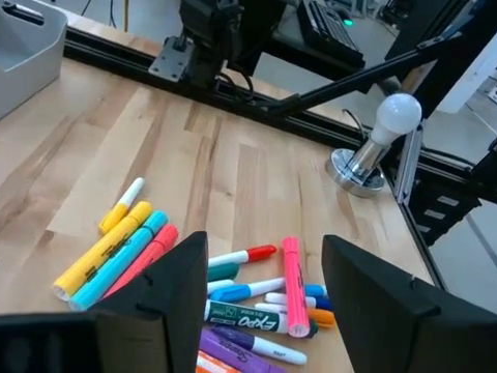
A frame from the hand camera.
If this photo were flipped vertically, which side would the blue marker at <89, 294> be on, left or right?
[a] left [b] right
[a]
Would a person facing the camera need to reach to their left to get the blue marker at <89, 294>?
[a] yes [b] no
[b]
